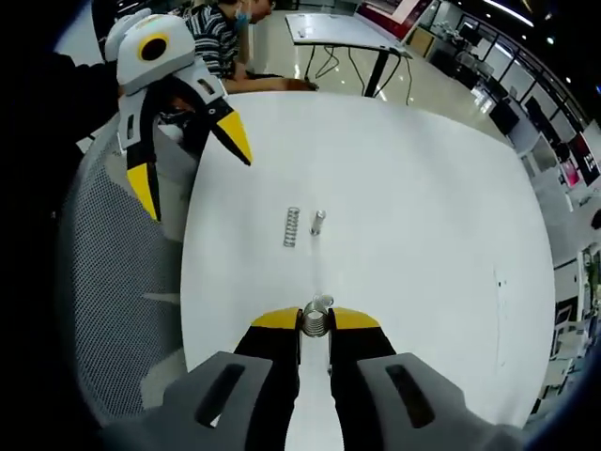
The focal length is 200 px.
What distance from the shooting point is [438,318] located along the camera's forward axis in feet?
0.76

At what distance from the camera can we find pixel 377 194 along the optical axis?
301 mm

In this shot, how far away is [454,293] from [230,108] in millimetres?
393

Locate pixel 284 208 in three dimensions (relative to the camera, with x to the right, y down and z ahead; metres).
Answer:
(-0.034, -0.021, 0.277)

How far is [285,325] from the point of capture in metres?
0.09

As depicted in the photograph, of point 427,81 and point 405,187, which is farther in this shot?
point 427,81

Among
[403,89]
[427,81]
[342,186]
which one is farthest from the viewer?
[427,81]

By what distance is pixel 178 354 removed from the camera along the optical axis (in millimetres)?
203

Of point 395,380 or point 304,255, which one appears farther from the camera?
point 304,255

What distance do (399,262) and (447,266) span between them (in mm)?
100

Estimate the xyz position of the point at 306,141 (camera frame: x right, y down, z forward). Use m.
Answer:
(-0.003, -0.143, 0.329)

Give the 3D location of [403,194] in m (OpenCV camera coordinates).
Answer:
(0.161, -0.049, 0.308)

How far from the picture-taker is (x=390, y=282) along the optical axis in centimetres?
24.9

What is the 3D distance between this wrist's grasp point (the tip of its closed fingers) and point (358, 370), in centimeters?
7.6

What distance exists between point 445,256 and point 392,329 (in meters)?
0.15

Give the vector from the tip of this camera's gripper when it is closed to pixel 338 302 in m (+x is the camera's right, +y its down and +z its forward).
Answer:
(0.034, 0.038, 0.109)

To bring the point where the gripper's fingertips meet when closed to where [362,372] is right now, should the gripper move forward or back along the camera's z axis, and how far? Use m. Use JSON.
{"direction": "back", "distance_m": 0.076}

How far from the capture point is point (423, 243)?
27.7cm

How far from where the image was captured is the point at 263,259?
247mm

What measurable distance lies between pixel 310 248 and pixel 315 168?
0.425 ft

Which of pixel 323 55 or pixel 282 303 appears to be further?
pixel 323 55

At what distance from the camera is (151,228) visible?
22.5 cm

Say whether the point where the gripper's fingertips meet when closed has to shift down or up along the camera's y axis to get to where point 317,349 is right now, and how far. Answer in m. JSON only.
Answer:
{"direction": "down", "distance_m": 0.094}

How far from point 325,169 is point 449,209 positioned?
24.8cm

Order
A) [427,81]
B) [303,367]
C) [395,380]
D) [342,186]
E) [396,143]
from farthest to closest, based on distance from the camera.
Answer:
[427,81] > [396,143] > [342,186] > [303,367] > [395,380]

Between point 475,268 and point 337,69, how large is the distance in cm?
221.1

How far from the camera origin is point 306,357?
0.20 metres
